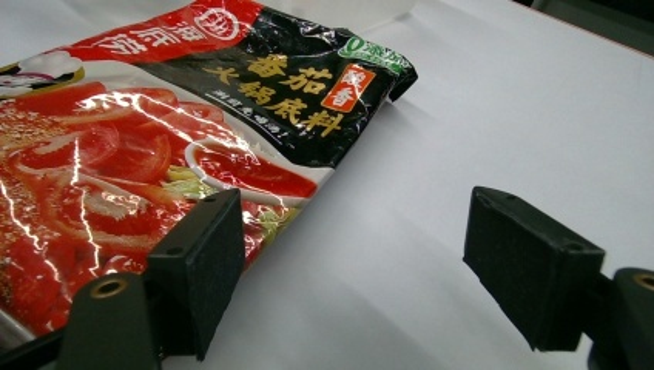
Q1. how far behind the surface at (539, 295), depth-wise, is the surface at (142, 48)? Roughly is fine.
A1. About 9cm

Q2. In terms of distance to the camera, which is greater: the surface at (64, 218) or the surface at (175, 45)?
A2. The surface at (175, 45)

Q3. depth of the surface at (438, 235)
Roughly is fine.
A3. About 15cm

